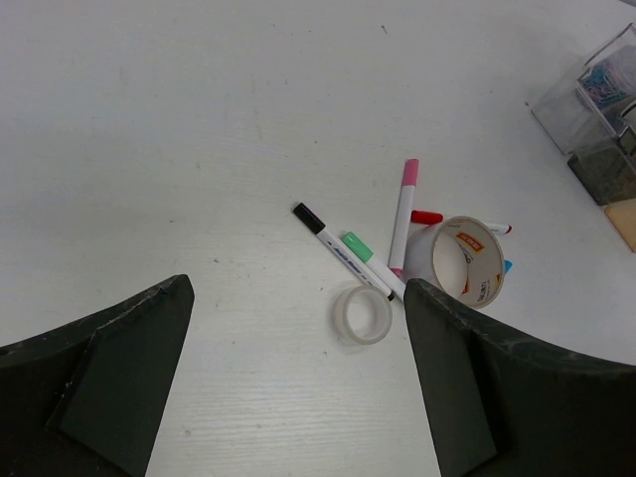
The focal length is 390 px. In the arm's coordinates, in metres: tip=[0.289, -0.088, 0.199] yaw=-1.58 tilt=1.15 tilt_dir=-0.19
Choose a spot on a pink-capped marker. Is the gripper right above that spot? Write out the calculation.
Pink-capped marker: pixel (409, 179)
Where the gripper would land: (222, 311)
Offset right in the picture ≈ 0.176 m
Offset up in the picture ≈ 0.134 m
Picture right, in the arm's axes = (cos(yaw), sin(yaw)) = (cos(-1.58), sin(-1.58)) = (-0.009, -1.000)
Picture up, in the arm's axes = (-sin(yaw), cos(yaw)) = (1.000, -0.009)
Move = offset right × picture right + offset up × picture up = 0.176 × (-0.009, -1.000) + 0.134 × (1.000, -0.009) = (0.132, -0.177) m
Target = tip + move = (0.289, -0.088) + (0.132, -0.177) = (0.421, -0.265) m
Length of the move = √(0.132² + (-0.177)²) = 0.221 m
Lined up (within 0.02 m)? 0.221 ≥ 0.02, so no
